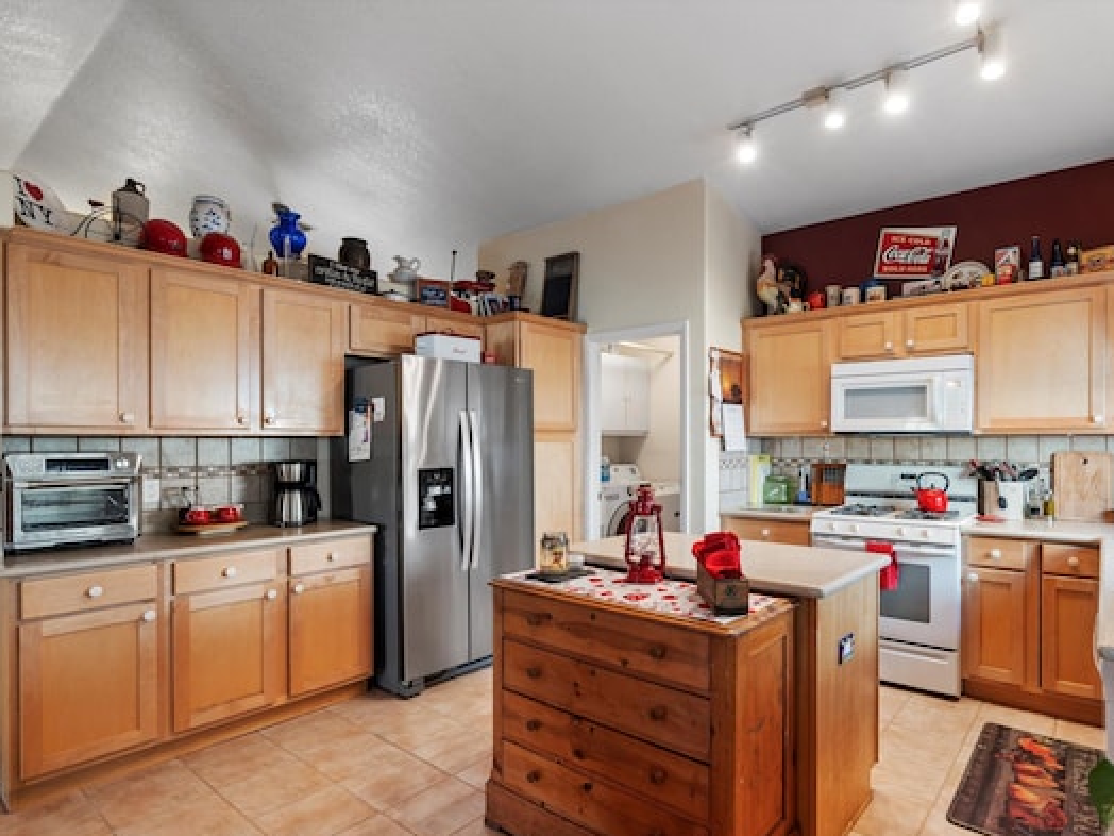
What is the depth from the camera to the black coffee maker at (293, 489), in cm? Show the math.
Edges: (296, 459), (296, 527)
True size across the line of sight ≈ 36.4 cm
Size in pixels = 527 - 459 = 68 px
Focal length ≈ 610 px
Depth = focal length × true size / size in pixels = 610 × 36.4 / 68 = 326.5 cm
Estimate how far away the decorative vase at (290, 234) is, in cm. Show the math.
Edges: (285, 205), (285, 259)
True size across the line of sight ≈ 29.7 cm
Size in pixels = 259 - 205 = 54 px
Depth = focal length × true size / size in pixels = 610 × 29.7 / 54 = 335.5 cm
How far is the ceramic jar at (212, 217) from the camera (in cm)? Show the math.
Edges: (203, 194), (203, 238)
True size across the line of sight ≈ 22.2 cm
Size in pixels = 238 - 194 = 44 px
Depth = focal length × true size / size in pixels = 610 × 22.2 / 44 = 307.8 cm
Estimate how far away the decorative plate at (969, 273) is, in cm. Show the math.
Edges: (941, 278), (991, 274)
True size across the line of sight ≈ 29.7 cm
Size in pixels = √((991 - 941)² + (278 - 274)²) = 50 px
Depth = focal length × true size / size in pixels = 610 × 29.7 / 50 = 362.3 cm
